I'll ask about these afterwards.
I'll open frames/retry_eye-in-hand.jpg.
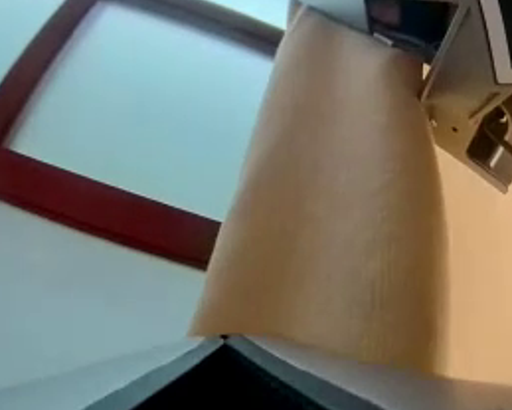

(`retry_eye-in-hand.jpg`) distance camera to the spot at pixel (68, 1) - 25.0 centimeters.
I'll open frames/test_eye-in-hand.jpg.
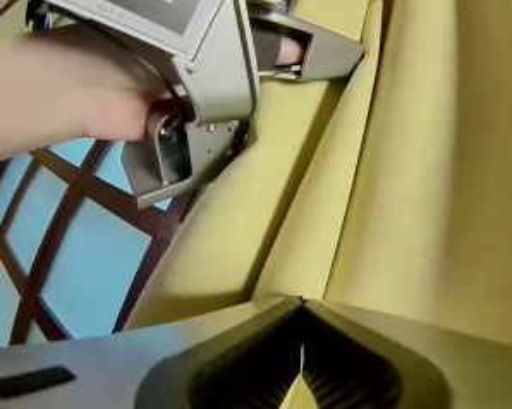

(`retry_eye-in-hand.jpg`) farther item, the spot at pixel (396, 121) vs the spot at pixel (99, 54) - The spot at pixel (99, 54).
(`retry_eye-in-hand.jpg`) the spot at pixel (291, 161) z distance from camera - 13.3 centimeters.
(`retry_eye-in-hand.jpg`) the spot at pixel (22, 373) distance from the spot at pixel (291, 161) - 24.5 centimeters.
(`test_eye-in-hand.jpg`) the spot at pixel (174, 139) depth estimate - 14.2 centimeters.
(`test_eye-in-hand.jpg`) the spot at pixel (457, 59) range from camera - 12.2 centimeters.
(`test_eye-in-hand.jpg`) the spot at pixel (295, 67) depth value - 12.9 centimeters.
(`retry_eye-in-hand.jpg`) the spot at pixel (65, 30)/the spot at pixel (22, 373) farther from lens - The spot at pixel (65, 30).
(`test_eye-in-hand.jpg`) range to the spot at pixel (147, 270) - 38.5 centimeters.
